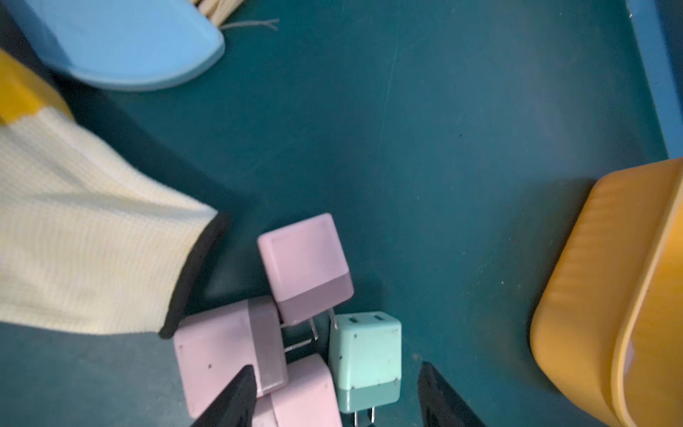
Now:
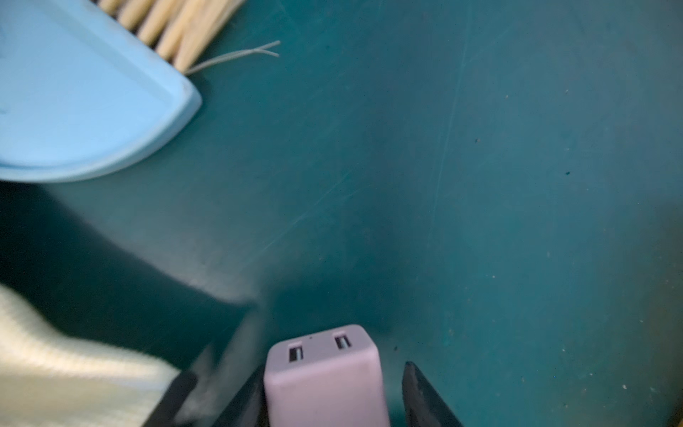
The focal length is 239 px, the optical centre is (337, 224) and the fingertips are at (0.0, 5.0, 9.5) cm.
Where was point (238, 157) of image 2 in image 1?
[247, 94]
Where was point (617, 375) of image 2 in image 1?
[497, 274]
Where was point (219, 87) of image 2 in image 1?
[236, 44]
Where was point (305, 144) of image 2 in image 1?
[293, 91]
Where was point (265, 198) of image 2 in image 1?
[266, 124]
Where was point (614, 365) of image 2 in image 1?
[496, 267]
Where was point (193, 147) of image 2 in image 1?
[216, 82]
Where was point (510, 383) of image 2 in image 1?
[432, 273]
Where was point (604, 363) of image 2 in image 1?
[489, 264]
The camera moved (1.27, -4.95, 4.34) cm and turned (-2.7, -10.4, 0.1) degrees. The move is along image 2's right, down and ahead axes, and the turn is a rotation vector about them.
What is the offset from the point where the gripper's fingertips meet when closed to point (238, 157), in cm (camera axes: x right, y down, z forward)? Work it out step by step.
Match in image 1: (247, 94)
Lens distortion: small, but non-square pixels can throw off triangulation
Estimated depth ≈ 9.0 cm
Right of the camera = (x - centre x) · depth / focal length = (238 - 337) · 9.0 / 239 = -3.7 cm
Down from the camera = (y - centre y) · depth / focal length = (157 - 224) · 9.0 / 239 = -2.5 cm
Offset = (right, down, depth) - fingertips = (-3.7, -2.5, 9.0) - (0.0, 5.0, 9.5) = (-3.7, -7.5, -0.5) cm
If I closed now, would that point be between the fingertips? no
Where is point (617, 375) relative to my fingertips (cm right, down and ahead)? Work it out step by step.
Match in image 1: (497, 274)
Lens distortion: small
With the camera's turn undone = (497, 274) rotated by (2.7, 10.4, -0.1) degrees = (567, 269)
Shift in y = 269 - 375 = -106 px
Pixels from centre = 269 - 224 = 45 px
Depth = (focal length · move down - pixels from centre · move ahead) / shift = (239 · (-4.95) - 45 · 4.34) / (-106) = (-1183.05 - 195.3) / (-106) = -1378.35 / (-106) = 13.0 cm
Right of the camera ≈ 15.3 cm
Down from the camera ≈ 7.7 cm
Offset = (right, down, depth) - fingertips = (15.3, 7.7, 13.0) - (0.0, 5.0, 9.5) = (15.3, 2.7, 3.5) cm
If I closed now, would that point be between the fingertips? no
